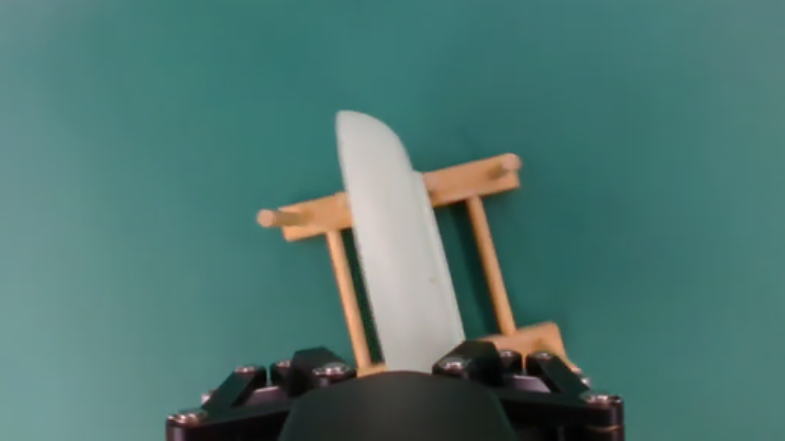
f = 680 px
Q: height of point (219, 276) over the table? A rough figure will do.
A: 0 cm
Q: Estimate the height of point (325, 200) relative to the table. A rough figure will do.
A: 2 cm
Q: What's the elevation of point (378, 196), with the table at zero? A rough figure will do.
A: 18 cm
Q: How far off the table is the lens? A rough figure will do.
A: 46 cm
